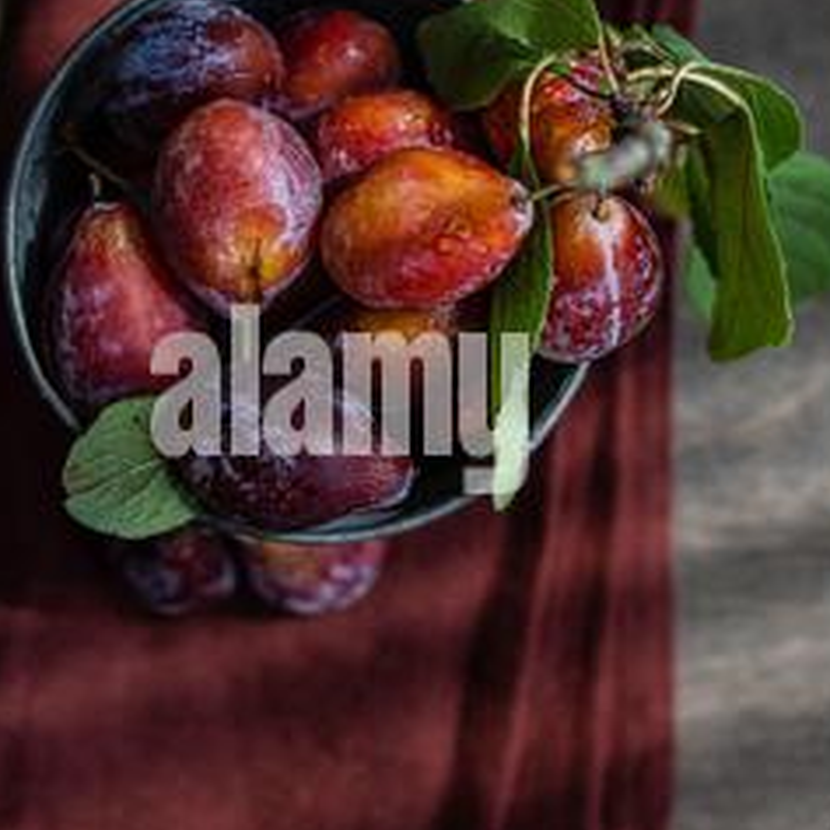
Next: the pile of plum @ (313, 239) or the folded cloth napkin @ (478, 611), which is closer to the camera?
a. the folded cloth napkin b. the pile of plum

b. the pile of plum

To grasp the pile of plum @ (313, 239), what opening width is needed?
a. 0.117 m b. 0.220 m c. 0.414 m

a. 0.117 m

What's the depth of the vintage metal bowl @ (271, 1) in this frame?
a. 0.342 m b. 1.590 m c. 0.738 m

c. 0.738 m

